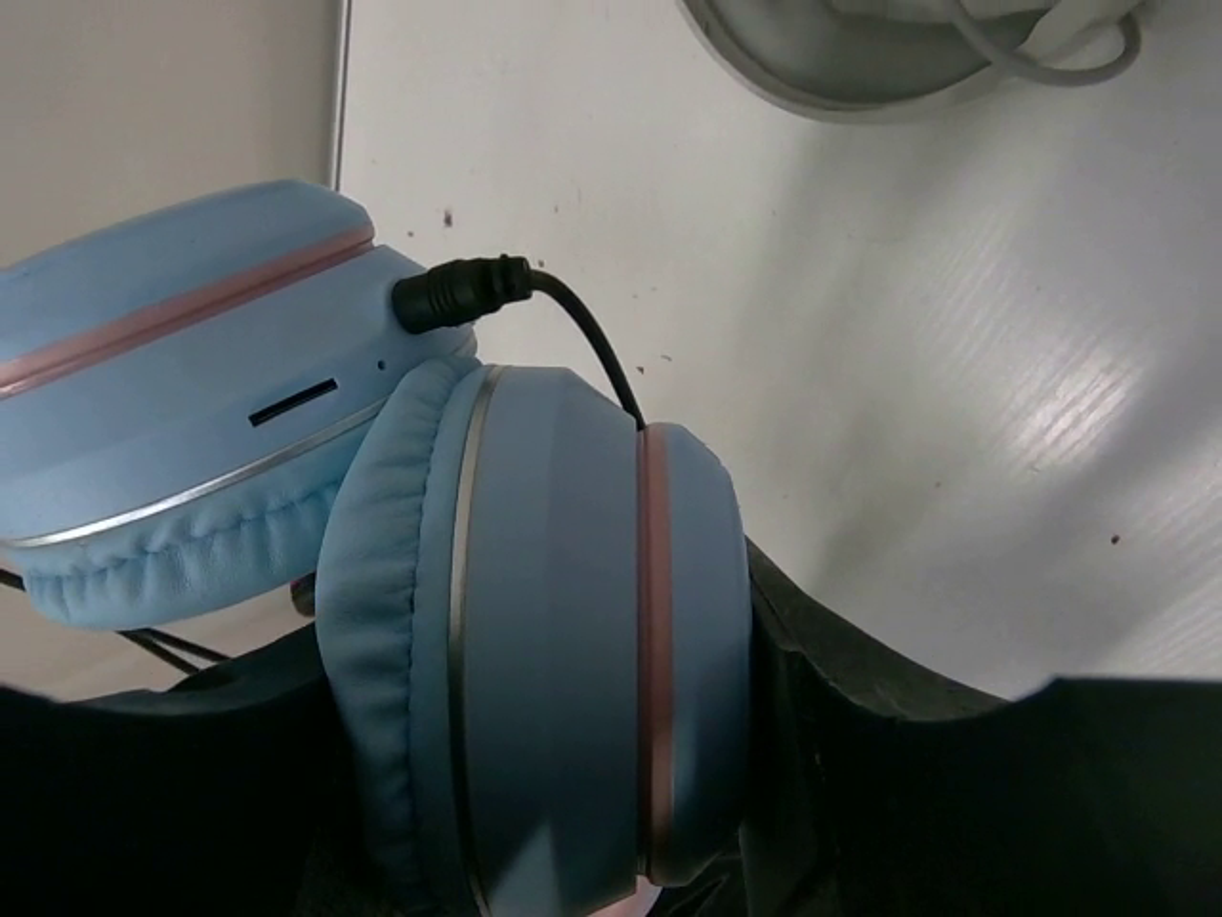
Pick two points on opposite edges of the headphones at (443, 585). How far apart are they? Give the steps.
Real size ≈ 12.2 cm
Opposite edges: (41, 256), (736, 824)
Apparent size = √((736 − 41)² + (824 − 256)²) = 898 px
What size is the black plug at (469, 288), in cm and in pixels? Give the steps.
Real size ≈ 2.2 cm
Opposite edges: (396, 313), (530, 268)
Apparent size = √((530 − 396)² + (313 − 268)²) = 141 px
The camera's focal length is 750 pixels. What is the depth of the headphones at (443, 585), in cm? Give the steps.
Distance = focal length × real size ÷ apparent size = 750 × 12.2 ÷ 898 = 10.2 cm
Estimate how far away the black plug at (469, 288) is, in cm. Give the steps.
Distance = focal length × real size ÷ apparent size = 750 × 2.2 ÷ 141 = 11.7 cm
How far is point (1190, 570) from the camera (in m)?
0.229
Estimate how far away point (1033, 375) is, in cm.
24.7
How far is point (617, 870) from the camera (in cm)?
8.4
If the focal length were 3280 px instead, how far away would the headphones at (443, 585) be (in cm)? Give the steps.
Distance = focal length × real size ÷ apparent size = 3280 × 12.2 ÷ 898 = 44.6 cm
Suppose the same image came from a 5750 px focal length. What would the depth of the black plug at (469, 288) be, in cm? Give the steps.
Distance = focal length × real size ÷ apparent size = 5750 × 2.2 ÷ 141 = 89.7 cm
